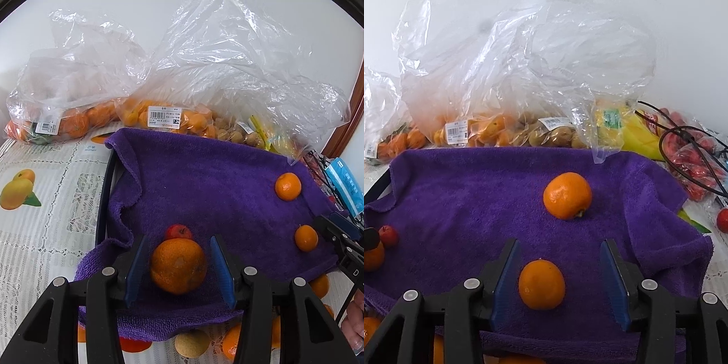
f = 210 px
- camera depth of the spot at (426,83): 21.7 cm
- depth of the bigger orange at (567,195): 18.0 cm
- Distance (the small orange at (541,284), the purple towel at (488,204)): 12.2 cm
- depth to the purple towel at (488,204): 22.1 cm
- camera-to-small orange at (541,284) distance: 12.2 cm
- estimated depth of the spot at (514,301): 13.7 cm
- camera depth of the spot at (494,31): 18.0 cm
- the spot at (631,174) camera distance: 20.7 cm
